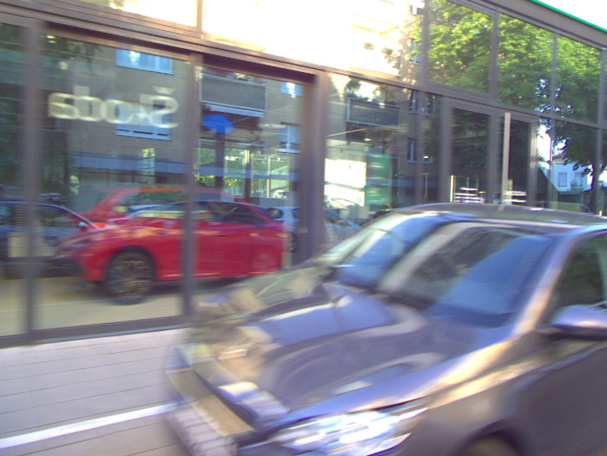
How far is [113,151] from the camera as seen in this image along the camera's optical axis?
19.0 metres

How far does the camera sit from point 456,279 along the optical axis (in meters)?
3.74

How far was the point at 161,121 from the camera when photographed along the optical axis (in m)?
20.3

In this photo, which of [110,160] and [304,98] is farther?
[110,160]

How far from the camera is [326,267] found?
3.07 meters

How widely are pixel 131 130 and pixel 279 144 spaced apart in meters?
7.37

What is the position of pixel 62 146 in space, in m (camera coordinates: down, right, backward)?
(-2.86, -8.88, -16.99)

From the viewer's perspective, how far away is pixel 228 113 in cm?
2340

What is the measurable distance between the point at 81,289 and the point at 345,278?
536cm

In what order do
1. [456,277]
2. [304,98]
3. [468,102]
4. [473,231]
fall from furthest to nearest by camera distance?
[468,102]
[304,98]
[456,277]
[473,231]

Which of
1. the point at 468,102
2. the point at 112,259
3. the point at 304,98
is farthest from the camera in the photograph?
the point at 468,102

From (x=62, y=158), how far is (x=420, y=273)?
16.8m

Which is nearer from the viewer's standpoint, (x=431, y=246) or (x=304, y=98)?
(x=431, y=246)

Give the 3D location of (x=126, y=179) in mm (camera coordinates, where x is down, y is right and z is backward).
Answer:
(-1935, -7399, -19510)

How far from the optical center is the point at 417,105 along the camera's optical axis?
23.3 ft

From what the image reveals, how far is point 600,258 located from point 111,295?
587cm

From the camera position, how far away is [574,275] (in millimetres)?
3942

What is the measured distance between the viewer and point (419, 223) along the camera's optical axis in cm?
350

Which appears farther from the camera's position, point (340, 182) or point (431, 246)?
point (340, 182)

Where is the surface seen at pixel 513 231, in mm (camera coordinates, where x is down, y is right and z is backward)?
(18, 1228, -2930)

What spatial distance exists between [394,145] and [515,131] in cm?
665

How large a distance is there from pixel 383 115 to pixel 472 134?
6.15 m

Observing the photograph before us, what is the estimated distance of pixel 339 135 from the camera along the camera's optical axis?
2541 centimetres
